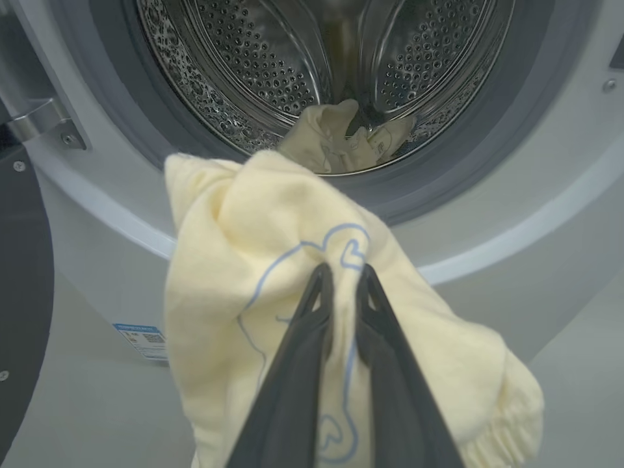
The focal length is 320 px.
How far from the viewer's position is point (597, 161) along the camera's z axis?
0.214 metres

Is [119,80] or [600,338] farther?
[600,338]

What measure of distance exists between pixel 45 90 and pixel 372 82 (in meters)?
0.404

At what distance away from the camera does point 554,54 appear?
0.174 m

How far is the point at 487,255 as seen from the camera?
0.289 meters

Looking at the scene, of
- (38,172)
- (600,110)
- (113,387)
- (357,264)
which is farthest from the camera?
(113,387)

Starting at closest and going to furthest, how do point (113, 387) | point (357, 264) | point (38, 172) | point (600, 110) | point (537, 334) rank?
point (357, 264) → point (600, 110) → point (38, 172) → point (537, 334) → point (113, 387)

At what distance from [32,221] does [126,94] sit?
0.378 feet

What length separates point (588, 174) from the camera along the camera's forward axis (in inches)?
8.73

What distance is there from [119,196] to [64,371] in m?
0.446

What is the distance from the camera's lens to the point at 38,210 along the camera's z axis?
244 millimetres

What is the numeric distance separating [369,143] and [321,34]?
194mm

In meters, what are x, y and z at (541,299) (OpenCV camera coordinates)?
(0.250, 0.072, 0.321)

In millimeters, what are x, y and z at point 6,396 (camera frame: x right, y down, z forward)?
(-222, 119, 240)

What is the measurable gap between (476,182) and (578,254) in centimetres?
12.8

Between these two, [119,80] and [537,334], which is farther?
[537,334]

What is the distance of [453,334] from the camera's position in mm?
88

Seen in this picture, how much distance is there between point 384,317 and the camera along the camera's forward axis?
0.246ft

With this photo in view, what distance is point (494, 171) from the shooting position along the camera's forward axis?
24.1 cm

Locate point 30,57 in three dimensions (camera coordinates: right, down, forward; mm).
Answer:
(-189, -118, 216)

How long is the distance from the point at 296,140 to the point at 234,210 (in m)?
0.297

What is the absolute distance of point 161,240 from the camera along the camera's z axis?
1.087ft

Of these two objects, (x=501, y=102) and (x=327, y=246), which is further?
(x=501, y=102)
